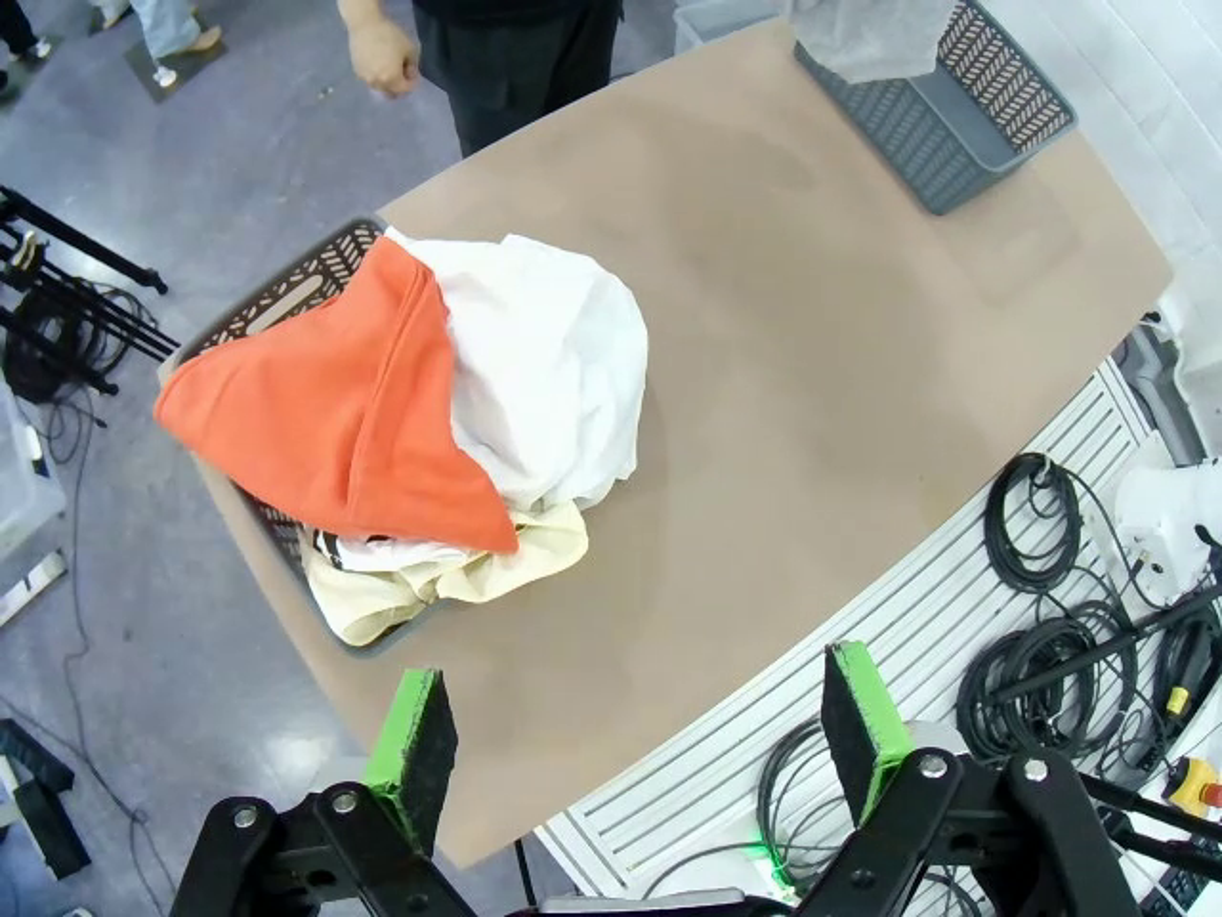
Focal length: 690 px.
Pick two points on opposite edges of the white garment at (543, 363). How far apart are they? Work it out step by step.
Physical size ≈ 22.1 cm
Edges: (503, 242), (590, 505)
Size in pixels = √((590 − 503)² + (505 − 242)²) = 277 px
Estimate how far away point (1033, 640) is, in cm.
74.6
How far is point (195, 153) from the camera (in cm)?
158.3
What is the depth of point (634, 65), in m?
1.716
